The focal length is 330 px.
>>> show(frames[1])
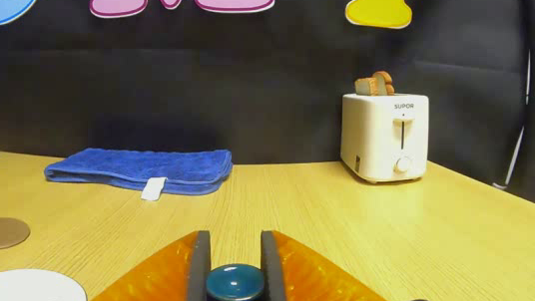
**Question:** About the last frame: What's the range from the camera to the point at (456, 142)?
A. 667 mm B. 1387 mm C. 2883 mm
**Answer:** A

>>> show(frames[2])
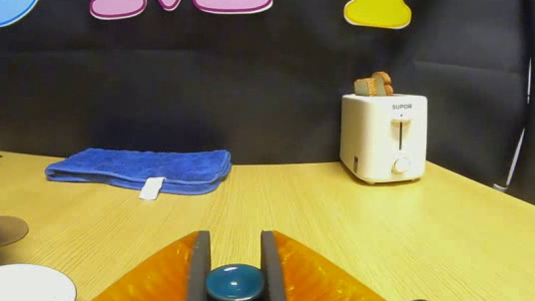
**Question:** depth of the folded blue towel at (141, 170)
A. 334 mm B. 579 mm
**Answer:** B

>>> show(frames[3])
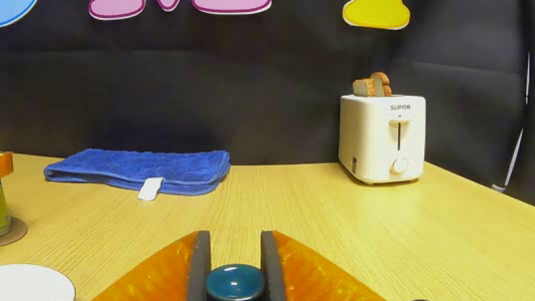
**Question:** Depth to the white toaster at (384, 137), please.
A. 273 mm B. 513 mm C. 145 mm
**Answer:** B

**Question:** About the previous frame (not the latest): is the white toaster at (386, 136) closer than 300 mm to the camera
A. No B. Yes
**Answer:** A

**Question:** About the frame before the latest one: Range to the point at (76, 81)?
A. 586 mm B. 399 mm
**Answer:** A

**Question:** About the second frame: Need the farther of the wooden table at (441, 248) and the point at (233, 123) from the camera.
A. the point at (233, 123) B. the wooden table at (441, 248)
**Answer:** A

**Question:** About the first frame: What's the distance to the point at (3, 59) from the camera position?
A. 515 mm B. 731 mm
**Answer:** A

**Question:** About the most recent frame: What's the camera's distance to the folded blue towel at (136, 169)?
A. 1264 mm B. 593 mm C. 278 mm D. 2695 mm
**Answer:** B

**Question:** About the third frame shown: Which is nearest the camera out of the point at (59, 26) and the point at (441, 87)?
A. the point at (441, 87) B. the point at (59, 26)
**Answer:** B

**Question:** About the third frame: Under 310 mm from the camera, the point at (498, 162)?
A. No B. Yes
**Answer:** A

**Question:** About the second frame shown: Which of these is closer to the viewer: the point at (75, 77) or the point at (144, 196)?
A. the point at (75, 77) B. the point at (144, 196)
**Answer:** B

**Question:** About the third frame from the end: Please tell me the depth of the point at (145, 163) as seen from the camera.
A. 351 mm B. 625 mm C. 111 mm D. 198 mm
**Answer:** B

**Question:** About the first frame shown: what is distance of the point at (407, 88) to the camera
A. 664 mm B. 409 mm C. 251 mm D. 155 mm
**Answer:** A

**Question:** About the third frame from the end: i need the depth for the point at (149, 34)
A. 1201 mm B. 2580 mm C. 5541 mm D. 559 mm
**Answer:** D

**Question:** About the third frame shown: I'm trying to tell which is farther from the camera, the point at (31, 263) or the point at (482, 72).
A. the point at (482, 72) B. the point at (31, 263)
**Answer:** A

